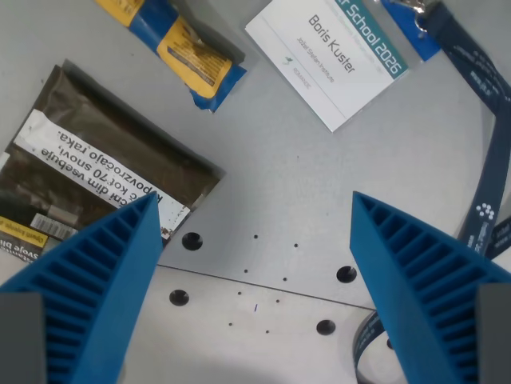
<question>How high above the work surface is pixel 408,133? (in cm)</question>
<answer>0.0 cm.</answer>
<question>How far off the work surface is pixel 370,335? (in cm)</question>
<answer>1.8 cm.</answer>
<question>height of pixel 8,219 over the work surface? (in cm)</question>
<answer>2.4 cm.</answer>
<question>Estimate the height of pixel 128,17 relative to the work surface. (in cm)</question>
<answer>3.2 cm.</answer>
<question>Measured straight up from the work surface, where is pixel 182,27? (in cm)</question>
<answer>2.7 cm.</answer>
